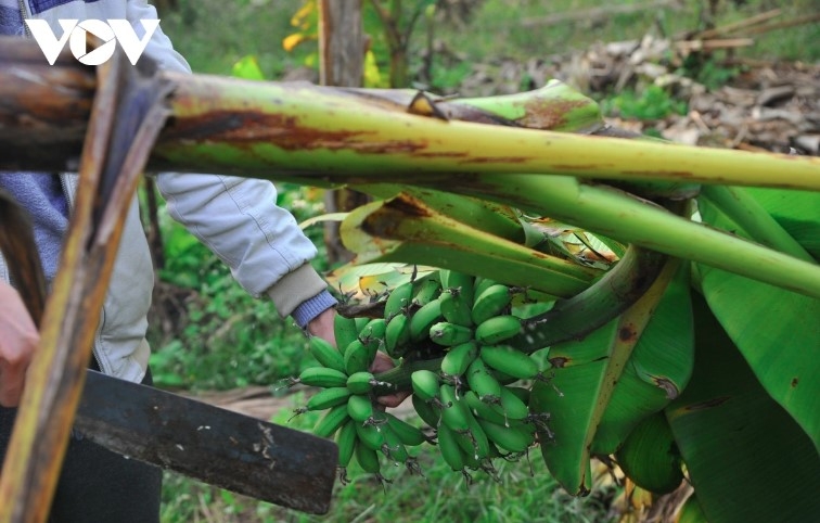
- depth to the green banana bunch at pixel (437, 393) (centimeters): 211.9
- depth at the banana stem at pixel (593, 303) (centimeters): 206.5
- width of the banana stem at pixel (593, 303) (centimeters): 5.9
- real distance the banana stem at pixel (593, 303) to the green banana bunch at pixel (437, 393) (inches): 11.1
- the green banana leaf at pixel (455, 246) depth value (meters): 1.889
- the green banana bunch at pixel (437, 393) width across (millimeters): 326
